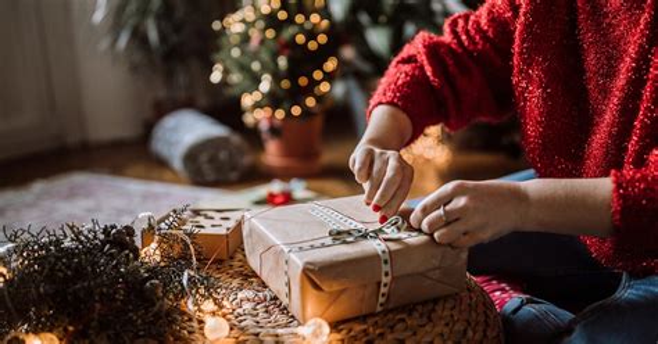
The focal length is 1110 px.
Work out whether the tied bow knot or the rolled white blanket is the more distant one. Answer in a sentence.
That's the rolled white blanket.
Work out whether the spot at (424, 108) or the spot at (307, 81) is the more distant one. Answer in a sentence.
That's the spot at (307, 81).
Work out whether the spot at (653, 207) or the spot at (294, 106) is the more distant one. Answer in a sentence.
That's the spot at (294, 106).
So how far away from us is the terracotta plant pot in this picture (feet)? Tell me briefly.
Roughly 10.4 feet from the viewpoint.
